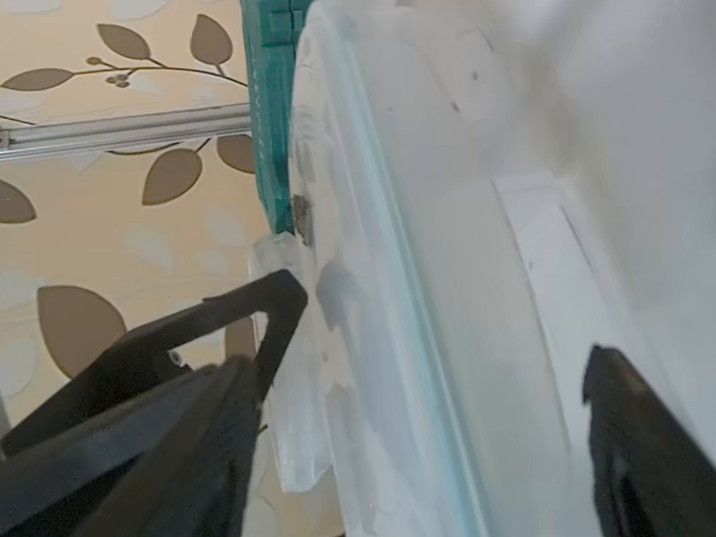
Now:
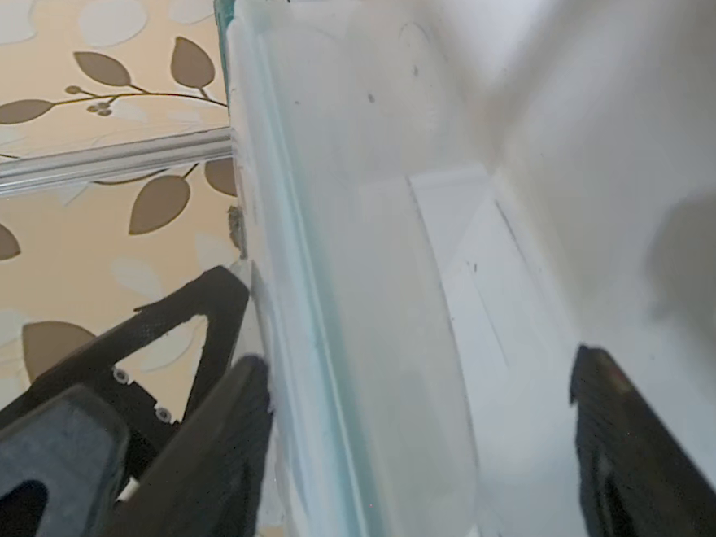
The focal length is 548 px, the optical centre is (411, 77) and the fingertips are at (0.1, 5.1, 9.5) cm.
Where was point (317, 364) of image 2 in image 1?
[423, 356]
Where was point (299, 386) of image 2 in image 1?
[402, 376]
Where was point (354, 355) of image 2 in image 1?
[457, 347]
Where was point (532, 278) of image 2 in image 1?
[592, 279]
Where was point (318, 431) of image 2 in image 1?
[425, 418]
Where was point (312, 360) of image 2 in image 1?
[417, 352]
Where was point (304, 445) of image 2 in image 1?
[410, 431]
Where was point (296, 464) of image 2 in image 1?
[399, 448]
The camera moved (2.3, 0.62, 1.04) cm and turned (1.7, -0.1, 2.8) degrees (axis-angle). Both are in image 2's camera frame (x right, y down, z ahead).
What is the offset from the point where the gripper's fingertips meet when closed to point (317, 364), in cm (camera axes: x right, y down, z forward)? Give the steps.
Same point in image 1: (423, 356)
Lens distortion: small
Corrected for the turn = (423, 356) rotated by (-1.7, 0.1, -2.8) degrees = (438, 376)
Parallax in x = 438 − 317 = 121 px
Pixels from centre = 438 − 411 = 27 px
Depth = (focal length × move right − pixels from centre × move ahead) ÷ parallax = (548 × 2.3 − 27 × 1.04) ÷ 121 = (1260.4 − 28.08) ÷ 121 = 1232.32 ÷ 121 = 10.2 cm
Right of the camera ≈ -1.8 cm
Down from the camera ≈ 5.0 cm
From the fingertips = (right, down, depth) − fingertips = (-1.8, 5.0, 10.2) − (0.1, 5.1, 9.5) = (-1.9, -0.1, 0.7) cm
Is that point where the fingertips would close? maybe
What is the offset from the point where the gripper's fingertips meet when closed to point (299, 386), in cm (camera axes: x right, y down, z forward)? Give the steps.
Same point in image 1: (402, 376)
Lens distortion: small
Corrected for the turn = (402, 376) rotated by (-1.7, 0.1, -2.8) degrees = (418, 398)
Parallax in x = 418 − 299 = 119 px
Pixels from centre = 418 − 411 = 7 px
Depth = (focal length × move right − pixels from centre × move ahead) ÷ parallax = (548 × 2.3 − 7 × 1.04) ÷ 119 = (1260.4 − 7.28) ÷ 119 = 1253.12 ÷ 119 = 10.5 cm
Right of the camera ≈ -2.2 cm
Down from the camera ≈ 5.5 cm
From the fingertips = (right, down, depth) − fingertips = (-2.2, 5.5, 10.5) − (0.1, 5.1, 9.5) = (-2.3, 0.4, 1.0) cm
Is that point where the fingertips would close? maybe
